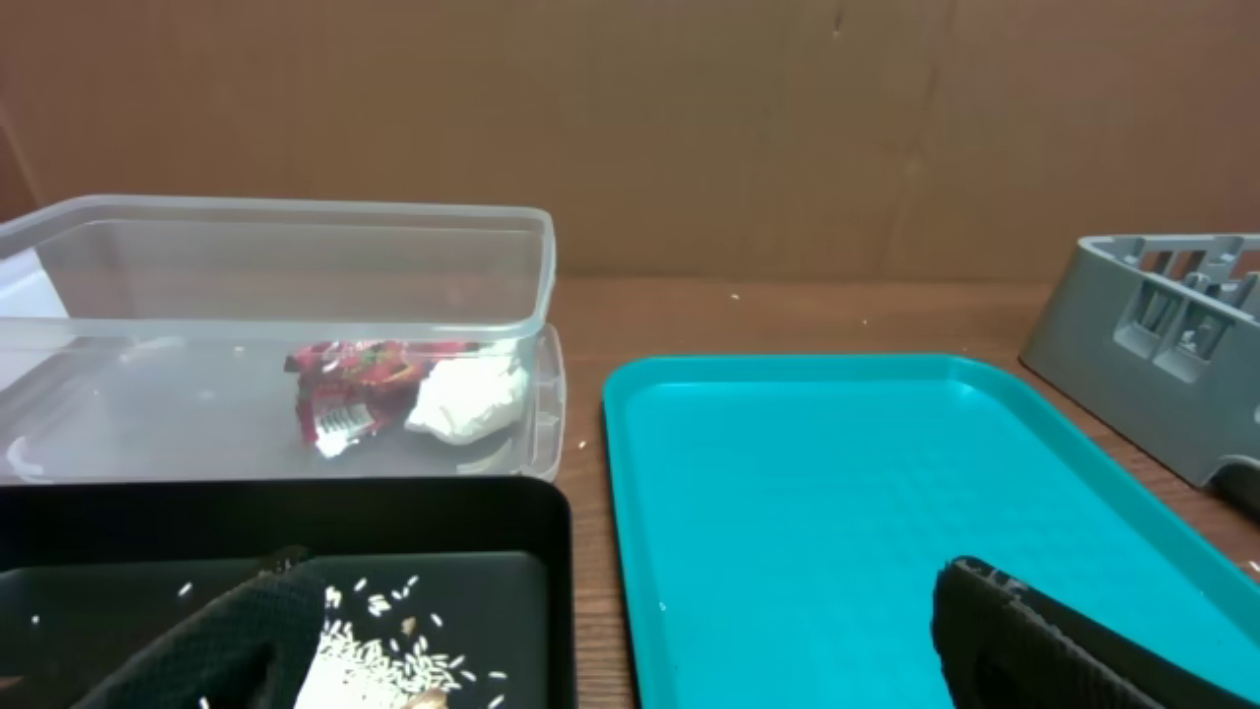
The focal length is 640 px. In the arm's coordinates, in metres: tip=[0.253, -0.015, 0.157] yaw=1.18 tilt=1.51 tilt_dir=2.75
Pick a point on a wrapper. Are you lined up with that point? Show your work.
Wrapper: at (355, 385)
Going straight down, the gripper lands: below the picture
Gap right in the picture ≈ -0.131 m
Gap up in the picture ≈ 0.203 m
Picture right, in the arm's axes = (cos(yaw), sin(yaw)) = (cos(1.18), sin(1.18)) = (0.381, 0.925)
Picture up, in the arm's axes = (-sin(yaw), cos(yaw)) = (-0.925, 0.381)
Move = gap right · picture right + gap up · picture up = -0.131 · (0.381, 0.925) + 0.203 · (-0.925, 0.381) = (-0.238, -0.044) m
New position = tip + move = (0.253, -0.015) + (-0.238, -0.044) = (0.015, -0.059) m
Distance to move = √((-0.238)² + (-0.044)²) = 0.242 m
Lined up (within 0.02 m)? 0.242 ≥ 0.02, so no
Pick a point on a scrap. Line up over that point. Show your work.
Scrap: at (469, 400)
Going straight down, the gripper lands: below the picture
Gap right in the picture ≈ -0.080 m
Gap up in the picture ≈ 0.226 m
Picture right, in the arm's axes = (cos(yaw), sin(yaw)) = (cos(1.18), sin(1.18)) = (0.381, 0.925)
Picture up, in the arm's axes = (-sin(yaw), cos(yaw)) = (-0.925, 0.381)
Move = gap right · picture right + gap up · picture up = -0.080 · (0.381, 0.925) + 0.226 · (-0.925, 0.381) = (-0.240, 0.012) m
New position = tip + move = (0.253, -0.015) + (-0.240, 0.012) = (0.013, -0.003) m
Distance to move = √((-0.240)² + 0.012²) = 0.240 m
Lined up already (within 0.02 m)? 0.240 ≥ 0.02, so no
